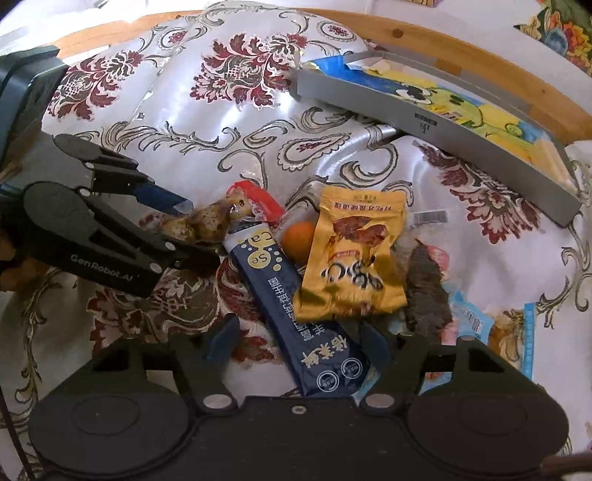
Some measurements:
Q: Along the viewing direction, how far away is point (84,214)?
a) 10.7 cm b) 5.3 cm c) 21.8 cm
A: a)
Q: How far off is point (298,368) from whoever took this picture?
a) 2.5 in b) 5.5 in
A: b)
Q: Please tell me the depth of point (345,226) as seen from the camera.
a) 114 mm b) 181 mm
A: b)
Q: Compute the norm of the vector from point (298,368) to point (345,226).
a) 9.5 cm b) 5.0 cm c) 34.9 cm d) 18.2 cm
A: a)
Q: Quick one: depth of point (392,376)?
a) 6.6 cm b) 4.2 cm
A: a)
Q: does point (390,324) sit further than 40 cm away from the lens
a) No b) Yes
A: a)
